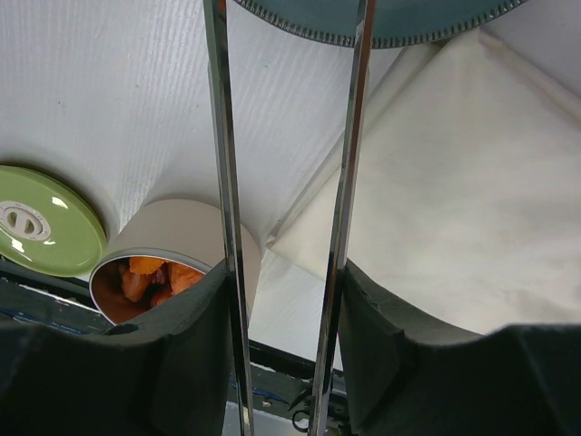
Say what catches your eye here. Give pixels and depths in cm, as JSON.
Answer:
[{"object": "cloth", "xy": [455, 181], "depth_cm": 21.5}, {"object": "bowl", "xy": [181, 236], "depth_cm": 23.1}]

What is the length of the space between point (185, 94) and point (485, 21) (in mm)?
162

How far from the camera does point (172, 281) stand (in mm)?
264

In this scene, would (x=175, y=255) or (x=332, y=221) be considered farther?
(x=332, y=221)

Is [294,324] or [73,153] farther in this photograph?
[294,324]

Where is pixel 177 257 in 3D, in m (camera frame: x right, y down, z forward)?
(-0.069, 0.023, 0.217)

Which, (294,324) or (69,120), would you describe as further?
(294,324)

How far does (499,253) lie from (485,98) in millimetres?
119

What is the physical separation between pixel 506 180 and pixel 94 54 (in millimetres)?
253

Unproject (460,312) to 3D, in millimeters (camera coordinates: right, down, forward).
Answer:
(141, 77, 290)

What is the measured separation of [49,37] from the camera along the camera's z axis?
7.95 inches

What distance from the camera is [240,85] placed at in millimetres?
209

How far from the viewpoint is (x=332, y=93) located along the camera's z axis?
20.5 centimetres

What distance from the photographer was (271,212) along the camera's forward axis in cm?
26.8

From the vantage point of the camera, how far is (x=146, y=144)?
0.792ft

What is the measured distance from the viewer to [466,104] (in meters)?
0.181

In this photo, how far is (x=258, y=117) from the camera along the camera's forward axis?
220 mm

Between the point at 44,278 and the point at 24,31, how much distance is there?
0.864 feet
